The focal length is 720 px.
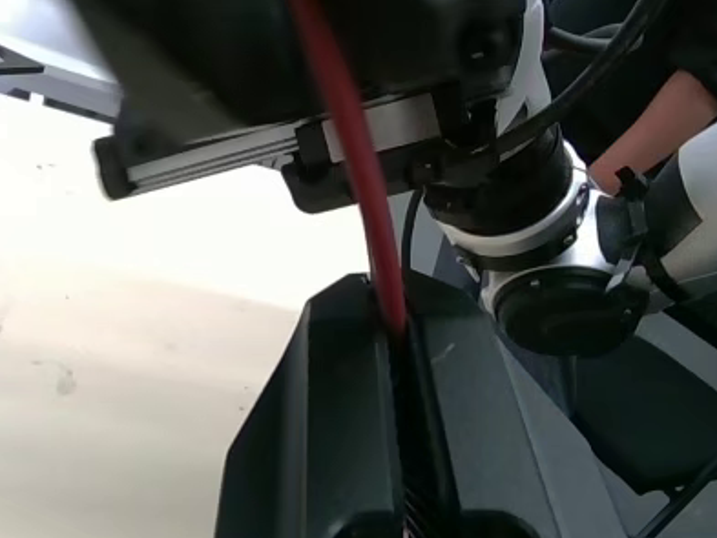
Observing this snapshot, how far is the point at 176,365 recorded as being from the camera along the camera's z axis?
14.37 inches

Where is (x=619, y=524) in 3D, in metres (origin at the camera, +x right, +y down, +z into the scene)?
(0.022, 0.022, 0.063)

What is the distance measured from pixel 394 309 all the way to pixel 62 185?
492 millimetres

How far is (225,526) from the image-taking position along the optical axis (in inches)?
2.51

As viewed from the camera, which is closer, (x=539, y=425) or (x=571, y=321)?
(x=539, y=425)

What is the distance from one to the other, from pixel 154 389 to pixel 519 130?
0.771 ft

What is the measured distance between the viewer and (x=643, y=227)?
0.321 m

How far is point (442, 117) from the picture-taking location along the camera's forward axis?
0.134 m

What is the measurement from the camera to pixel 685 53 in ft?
2.980

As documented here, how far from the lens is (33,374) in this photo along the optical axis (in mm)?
327

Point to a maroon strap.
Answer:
(336,81)

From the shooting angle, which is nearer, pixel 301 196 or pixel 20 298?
pixel 301 196

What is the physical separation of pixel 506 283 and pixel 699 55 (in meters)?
0.735

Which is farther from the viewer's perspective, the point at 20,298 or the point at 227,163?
the point at 20,298

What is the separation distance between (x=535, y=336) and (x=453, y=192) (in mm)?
91

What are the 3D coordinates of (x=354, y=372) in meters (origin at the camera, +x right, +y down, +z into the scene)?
(-0.001, 0.010, 0.071)

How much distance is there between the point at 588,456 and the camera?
0.066m

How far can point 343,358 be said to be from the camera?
0.072 metres
